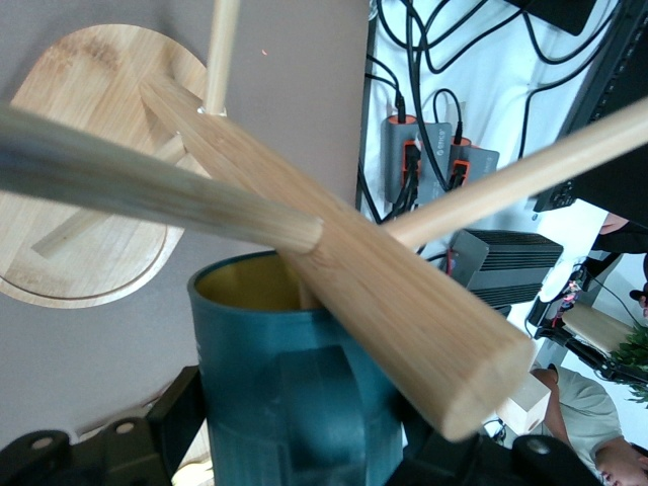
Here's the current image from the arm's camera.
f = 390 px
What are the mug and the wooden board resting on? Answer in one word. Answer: Table
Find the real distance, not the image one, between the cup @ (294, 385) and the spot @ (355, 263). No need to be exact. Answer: 4 cm
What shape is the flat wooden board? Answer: The flat wooden board is round.
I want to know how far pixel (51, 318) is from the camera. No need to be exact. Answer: 32 cm
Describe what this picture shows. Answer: A wooden rack with pegs stands by a teal mug held near a black gripper, with a wooden board on a grey table and cables, electronics and a person in the background.
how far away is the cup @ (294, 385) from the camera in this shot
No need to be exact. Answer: 10 cm
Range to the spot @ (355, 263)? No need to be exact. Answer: 9 cm
